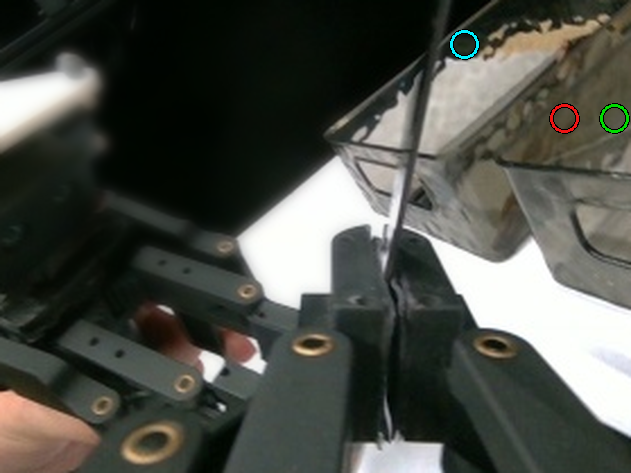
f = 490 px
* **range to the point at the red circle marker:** 0.231 m
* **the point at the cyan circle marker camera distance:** 0.403 m
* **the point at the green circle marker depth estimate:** 0.245 m
